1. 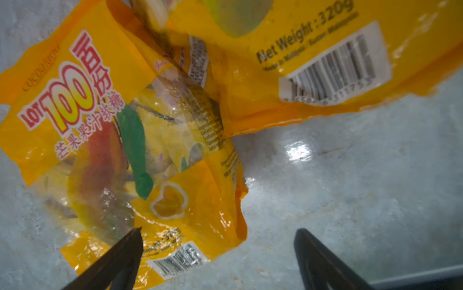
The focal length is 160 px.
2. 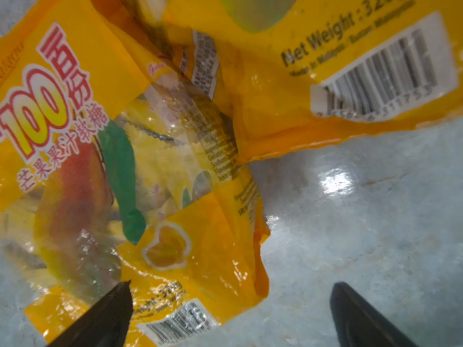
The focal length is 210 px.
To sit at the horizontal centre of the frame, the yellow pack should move right.
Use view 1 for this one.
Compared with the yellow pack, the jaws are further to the right in the image.
